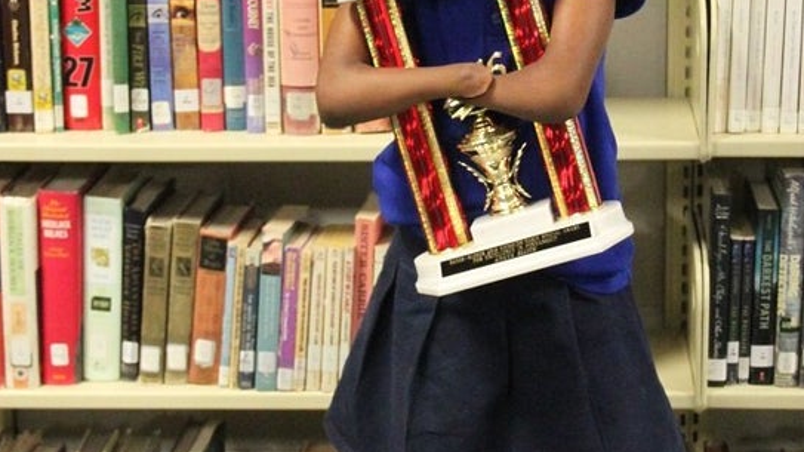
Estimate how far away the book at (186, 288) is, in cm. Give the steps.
Edges: (198, 196), (165, 382)
Real size ≈ 26.1 cm
Size in pixels = √((198 - 165)² + (382 - 196)²) = 189 px
Focal length ≈ 1740 px
Distance from the camera = focal length · real size / size in pixels = 1740 · 26.1 / 189 = 240.3 cm
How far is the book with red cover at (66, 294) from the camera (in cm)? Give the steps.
Edges: (63, 176), (57, 386)
Real size ≈ 28.9 cm
Size in pixels = √((63 - 57)² + (386 - 176)²) = 210 px
Distance from the camera = focal length · real size / size in pixels = 1740 · 28.9 / 210 = 239.5 cm
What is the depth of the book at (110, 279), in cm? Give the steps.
Edges: (112, 176), (91, 383)
Real size ≈ 28.8 cm
Size in pixels = √((112 - 91)² + (383 - 176)²) = 208 px
Distance from the camera = focal length · real size / size in pixels = 1740 · 28.8 / 208 = 240.9 cm
